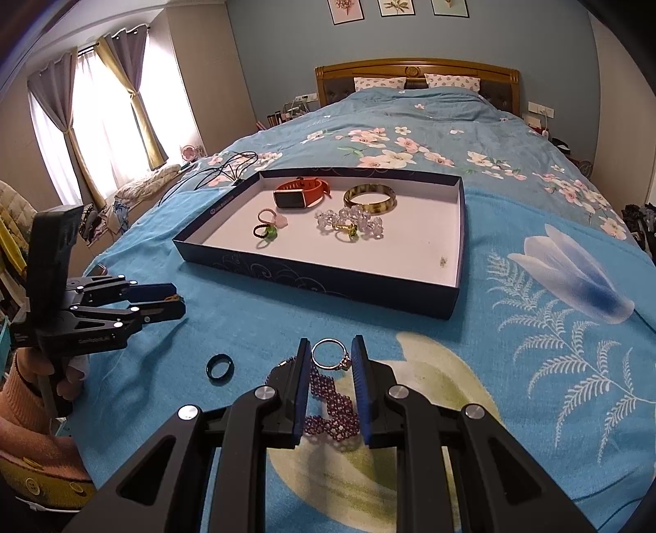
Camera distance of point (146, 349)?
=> ~18.4 cm.
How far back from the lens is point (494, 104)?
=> ~122.8 cm.
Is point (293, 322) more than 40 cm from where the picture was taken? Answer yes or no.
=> No.
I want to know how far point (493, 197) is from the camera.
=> ~24.6 cm.
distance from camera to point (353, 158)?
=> ~53.2 cm.
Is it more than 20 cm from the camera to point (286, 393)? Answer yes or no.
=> No.
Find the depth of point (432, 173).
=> ~26.0 cm.
